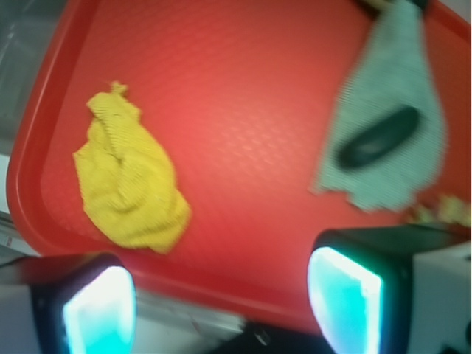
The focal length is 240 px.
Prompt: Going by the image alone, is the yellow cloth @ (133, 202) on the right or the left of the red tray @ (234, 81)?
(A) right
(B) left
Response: (B) left

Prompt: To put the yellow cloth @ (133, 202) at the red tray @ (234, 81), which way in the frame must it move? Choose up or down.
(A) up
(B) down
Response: (A) up

